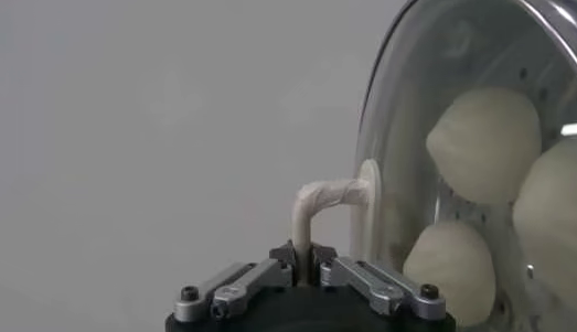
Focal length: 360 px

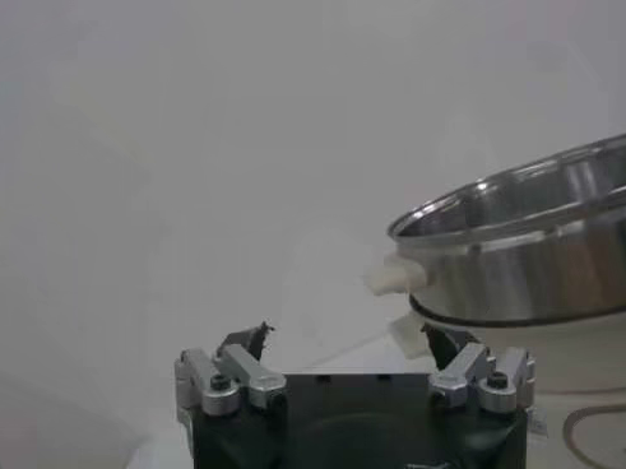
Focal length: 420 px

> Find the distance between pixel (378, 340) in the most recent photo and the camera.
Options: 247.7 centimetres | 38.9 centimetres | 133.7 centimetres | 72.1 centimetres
72.1 centimetres
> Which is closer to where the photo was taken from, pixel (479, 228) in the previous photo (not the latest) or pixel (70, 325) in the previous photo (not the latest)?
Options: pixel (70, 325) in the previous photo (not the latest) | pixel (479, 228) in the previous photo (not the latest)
pixel (479, 228) in the previous photo (not the latest)
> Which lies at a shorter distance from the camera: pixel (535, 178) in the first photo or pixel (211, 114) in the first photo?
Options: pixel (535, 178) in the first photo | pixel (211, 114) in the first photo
pixel (535, 178) in the first photo
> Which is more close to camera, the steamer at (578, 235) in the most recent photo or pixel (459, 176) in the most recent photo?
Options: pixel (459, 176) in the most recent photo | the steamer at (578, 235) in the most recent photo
the steamer at (578, 235) in the most recent photo
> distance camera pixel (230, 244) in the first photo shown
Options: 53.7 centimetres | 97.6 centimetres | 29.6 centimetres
53.7 centimetres
